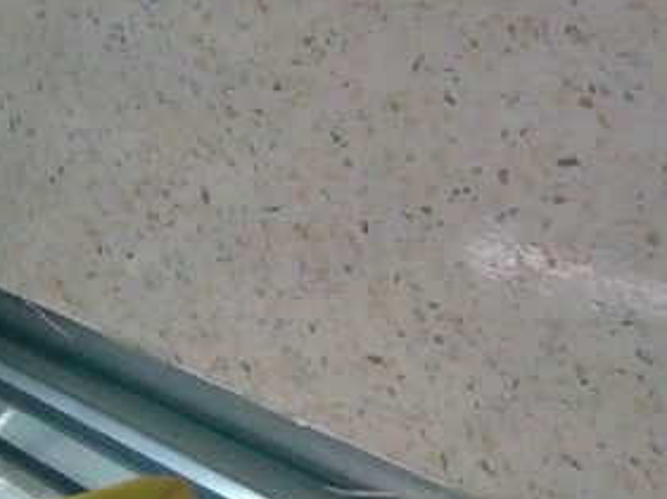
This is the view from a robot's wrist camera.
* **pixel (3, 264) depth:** 38 cm
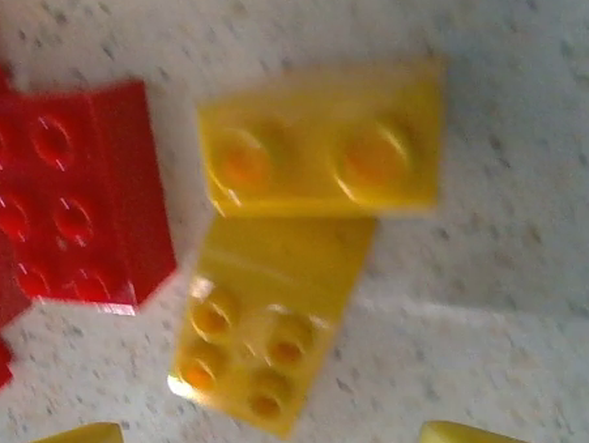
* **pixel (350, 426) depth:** 13 cm
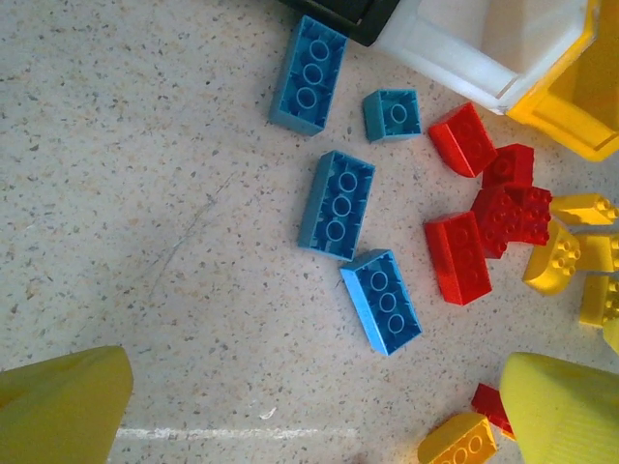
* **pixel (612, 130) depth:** 31 cm
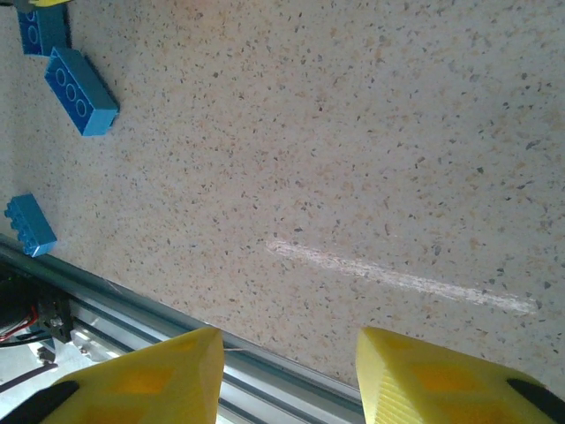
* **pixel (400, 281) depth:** 19 cm
